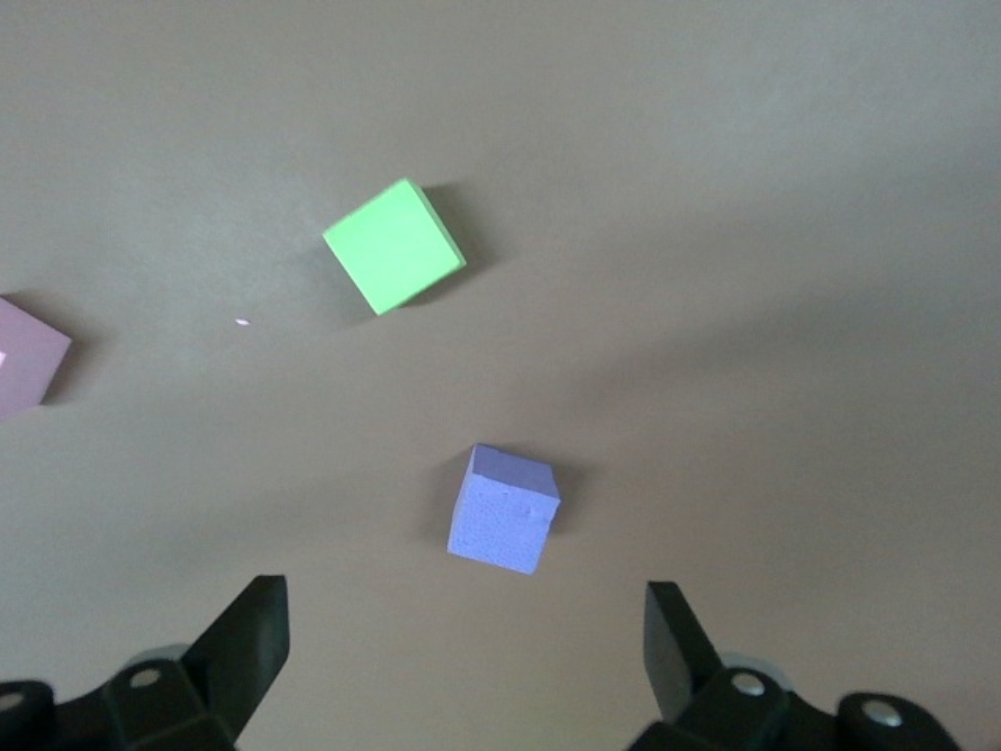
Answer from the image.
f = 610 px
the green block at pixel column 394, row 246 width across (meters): 0.06
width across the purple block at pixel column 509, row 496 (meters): 0.06
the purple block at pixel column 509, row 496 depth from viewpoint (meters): 0.40
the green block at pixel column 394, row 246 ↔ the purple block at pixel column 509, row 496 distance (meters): 0.17
